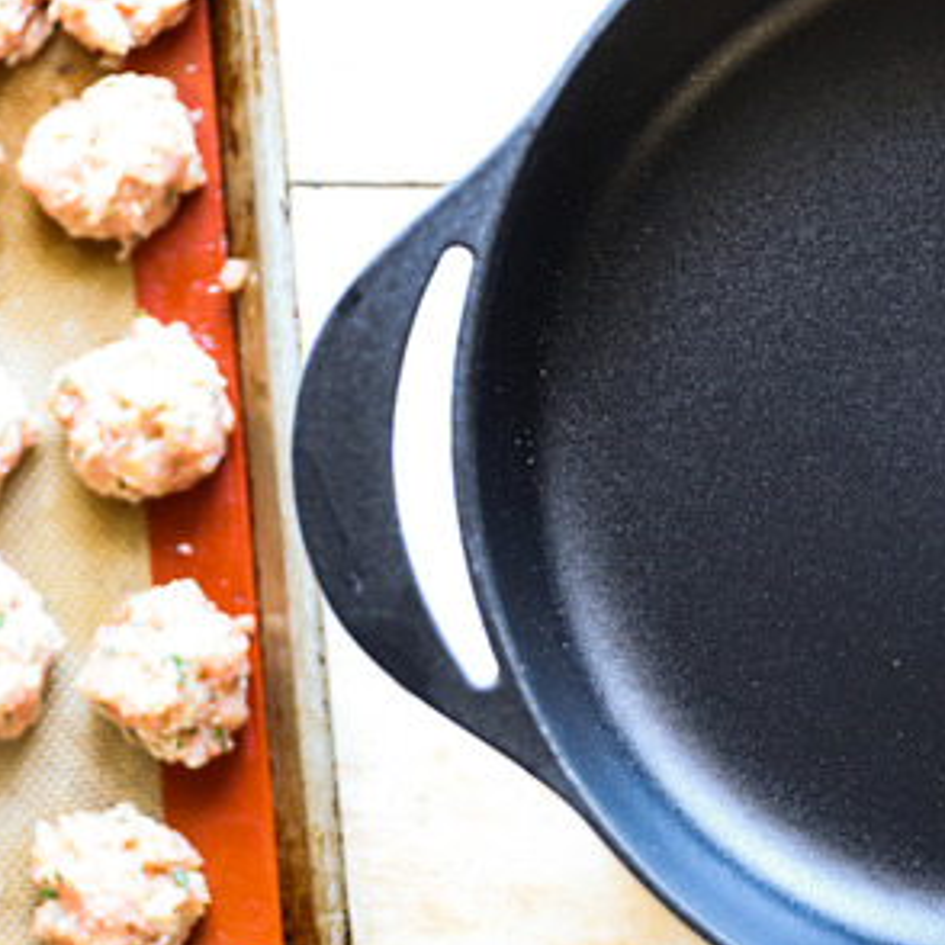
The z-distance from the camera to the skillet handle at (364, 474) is 66.4cm.
